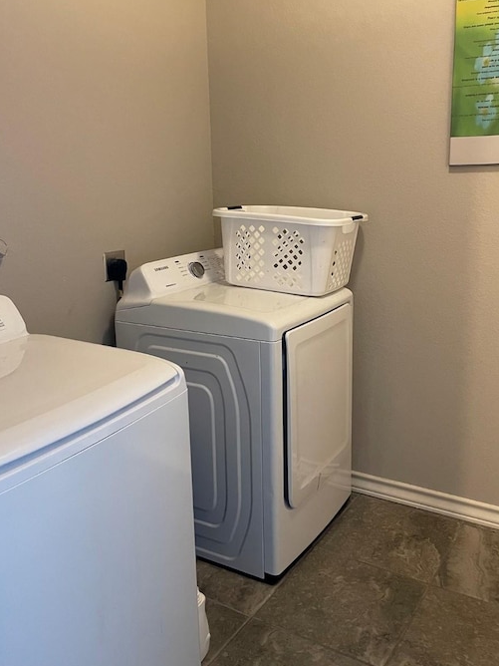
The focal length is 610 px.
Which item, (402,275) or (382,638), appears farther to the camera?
(402,275)

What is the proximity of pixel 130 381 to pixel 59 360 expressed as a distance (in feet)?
0.76

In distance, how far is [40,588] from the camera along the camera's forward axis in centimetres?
99

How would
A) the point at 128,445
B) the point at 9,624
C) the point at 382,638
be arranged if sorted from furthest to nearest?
the point at 382,638
the point at 128,445
the point at 9,624

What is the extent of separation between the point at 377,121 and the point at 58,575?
5.54ft

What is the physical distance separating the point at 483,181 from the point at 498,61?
0.35 metres

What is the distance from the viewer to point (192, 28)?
2255 mm

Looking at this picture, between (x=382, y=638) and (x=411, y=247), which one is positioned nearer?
(x=382, y=638)

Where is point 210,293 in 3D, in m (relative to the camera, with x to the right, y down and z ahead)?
(-0.12, -0.13, 1.95)

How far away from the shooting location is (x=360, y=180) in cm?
212

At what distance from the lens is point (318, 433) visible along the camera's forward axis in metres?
1.94

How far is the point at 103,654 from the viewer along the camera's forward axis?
1.13 meters

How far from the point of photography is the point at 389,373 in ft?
7.25

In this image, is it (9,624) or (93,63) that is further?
(93,63)

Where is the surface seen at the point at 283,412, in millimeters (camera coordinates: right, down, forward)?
(96, 225, 1747)

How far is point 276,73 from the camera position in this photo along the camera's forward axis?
2204 millimetres

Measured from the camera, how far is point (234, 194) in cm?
242

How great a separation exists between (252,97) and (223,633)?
1804mm

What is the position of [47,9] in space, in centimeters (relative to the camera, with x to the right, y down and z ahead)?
(-57, -90, 168)

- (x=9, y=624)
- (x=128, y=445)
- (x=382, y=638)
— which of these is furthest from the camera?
(x=382, y=638)

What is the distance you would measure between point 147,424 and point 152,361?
160 millimetres

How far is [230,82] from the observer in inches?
91.3

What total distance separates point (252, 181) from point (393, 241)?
0.62m
